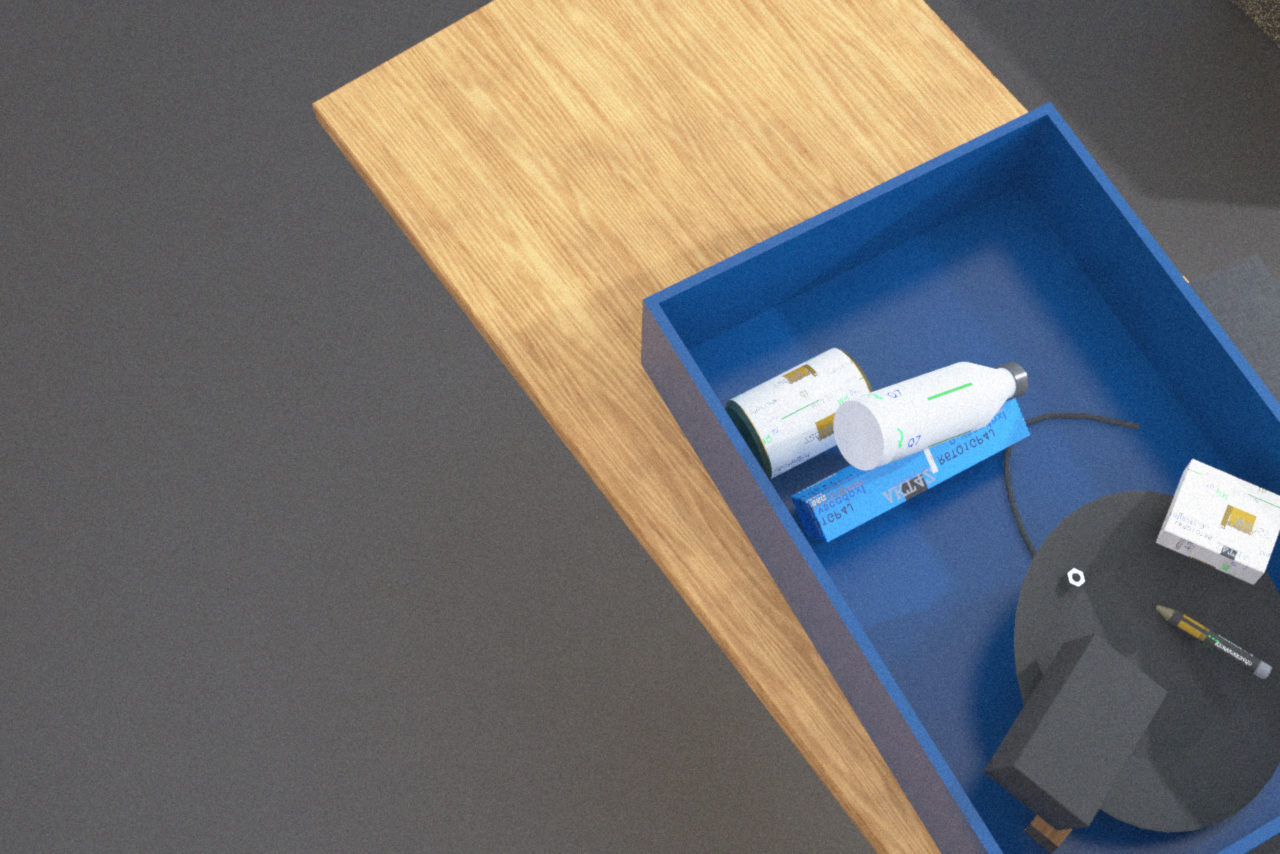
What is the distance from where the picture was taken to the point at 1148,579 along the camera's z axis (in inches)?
58.82

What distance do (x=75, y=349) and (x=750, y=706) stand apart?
1037 millimetres

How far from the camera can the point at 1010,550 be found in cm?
154.9

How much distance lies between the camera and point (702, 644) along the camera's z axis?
2.373m

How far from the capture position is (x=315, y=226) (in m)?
2.614

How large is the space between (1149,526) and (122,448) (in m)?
1.474

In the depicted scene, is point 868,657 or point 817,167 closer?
point 868,657

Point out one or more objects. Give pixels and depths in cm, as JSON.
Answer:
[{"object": "bottle", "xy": [923, 411], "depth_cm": 144.0}, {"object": "box", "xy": [1076, 733], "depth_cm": 135.1}]

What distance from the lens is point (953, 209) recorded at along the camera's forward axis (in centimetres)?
166.0

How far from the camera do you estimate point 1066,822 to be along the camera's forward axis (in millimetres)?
1356

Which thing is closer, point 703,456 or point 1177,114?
point 703,456

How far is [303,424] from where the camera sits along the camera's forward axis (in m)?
2.490

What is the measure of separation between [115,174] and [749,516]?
1.472 meters

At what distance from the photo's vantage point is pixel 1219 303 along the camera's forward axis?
1.650m

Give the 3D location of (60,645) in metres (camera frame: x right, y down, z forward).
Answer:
(-0.738, 0.278, 2.361)

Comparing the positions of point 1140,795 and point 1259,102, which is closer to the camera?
point 1140,795

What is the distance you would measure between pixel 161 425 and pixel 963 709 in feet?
4.468

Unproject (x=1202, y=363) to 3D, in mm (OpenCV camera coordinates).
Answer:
(467, -53, 1540)
